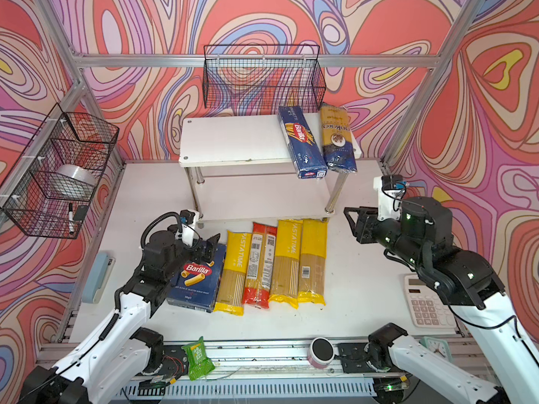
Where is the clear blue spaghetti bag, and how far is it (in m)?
(338, 150), 0.737 m
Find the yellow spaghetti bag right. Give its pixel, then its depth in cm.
(314, 244), 97.1 cm
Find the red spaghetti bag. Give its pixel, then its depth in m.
(257, 289), 0.839 m
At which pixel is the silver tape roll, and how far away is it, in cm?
(73, 181), 70.7 cm
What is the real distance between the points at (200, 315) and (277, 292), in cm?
23.8
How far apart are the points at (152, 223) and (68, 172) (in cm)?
34.9
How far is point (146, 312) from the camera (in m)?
0.559
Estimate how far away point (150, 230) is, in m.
0.578
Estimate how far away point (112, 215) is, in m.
1.069
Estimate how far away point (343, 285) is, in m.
0.888
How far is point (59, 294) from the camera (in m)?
0.851
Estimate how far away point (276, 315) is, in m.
0.831
